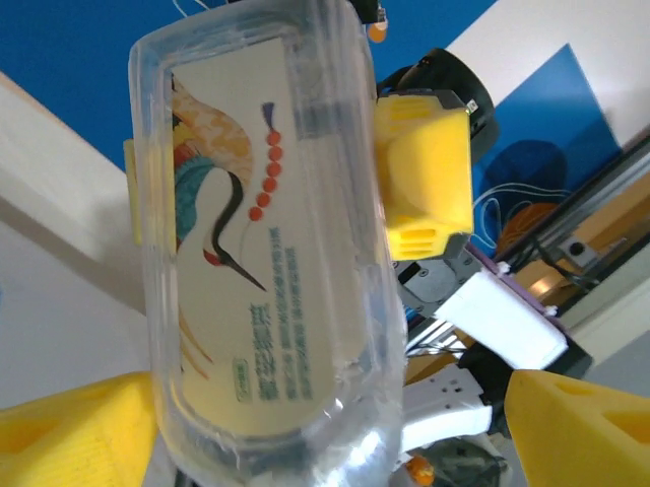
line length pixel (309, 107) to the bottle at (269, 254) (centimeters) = 3.2
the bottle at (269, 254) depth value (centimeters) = 8.4
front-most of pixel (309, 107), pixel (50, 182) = pixel (309, 107)
